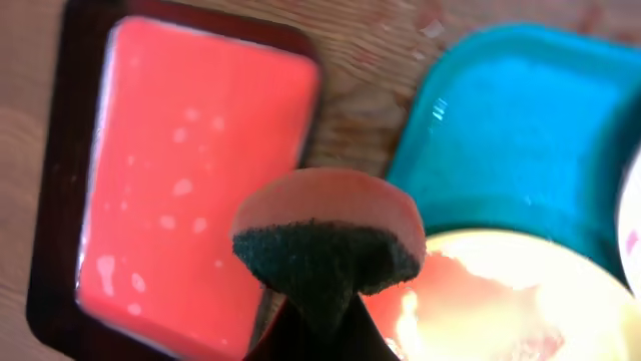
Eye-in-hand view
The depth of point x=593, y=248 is nineteen centimetres.
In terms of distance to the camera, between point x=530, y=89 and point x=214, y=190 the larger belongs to point x=214, y=190.
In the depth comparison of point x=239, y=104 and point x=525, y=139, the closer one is point x=525, y=139.
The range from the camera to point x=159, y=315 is twenty-seven centimetres.
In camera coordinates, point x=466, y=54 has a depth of nineteen centimetres.
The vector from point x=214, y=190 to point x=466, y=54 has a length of nineteen centimetres.
